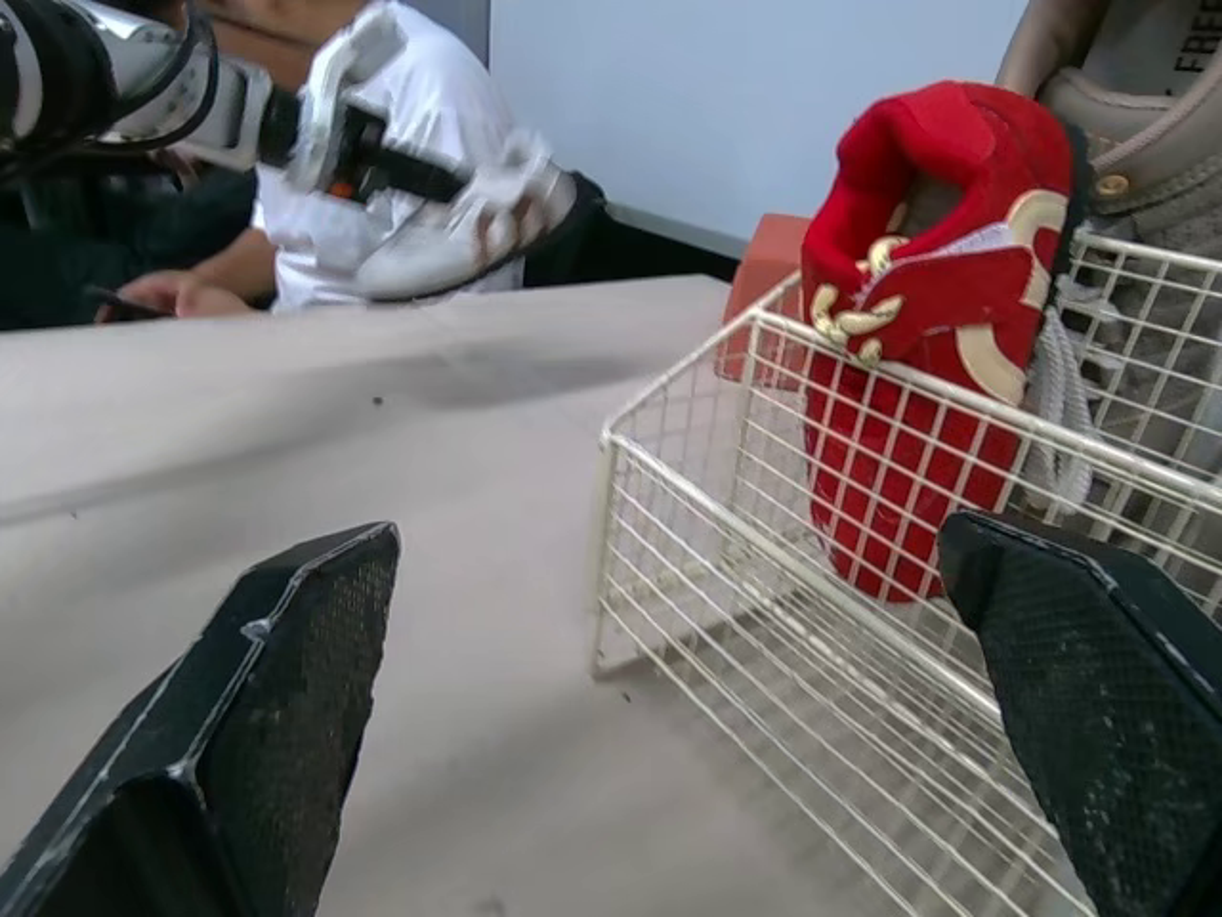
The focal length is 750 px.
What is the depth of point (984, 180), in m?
0.192
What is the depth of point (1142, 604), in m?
0.068
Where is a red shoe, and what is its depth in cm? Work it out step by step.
Location: (944, 304)
Opposite edges: (810, 311), (1025, 365)
Size in pixels = sqrt((1025 - 810)^2 + (365 - 311)^2) = 222 px
Physical size: about 6.5 cm
Distance from the camera = focal length * physical size / size in pixels = 750 * 6.5 / 222 = 22.0 cm
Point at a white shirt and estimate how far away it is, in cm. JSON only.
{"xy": [434, 94], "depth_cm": 80.2}
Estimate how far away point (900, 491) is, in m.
0.235
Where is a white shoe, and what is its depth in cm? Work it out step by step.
Location: (520, 201)
Opposite edges: (394, 298), (557, 168)
Size in pixels = sqrt((557 - 394)^2 + (298 - 168)^2) = 208 px
Physical size: about 14.4 cm
Distance from the camera = focal length * physical size / size in pixels = 750 * 14.4 / 208 = 51.9 cm
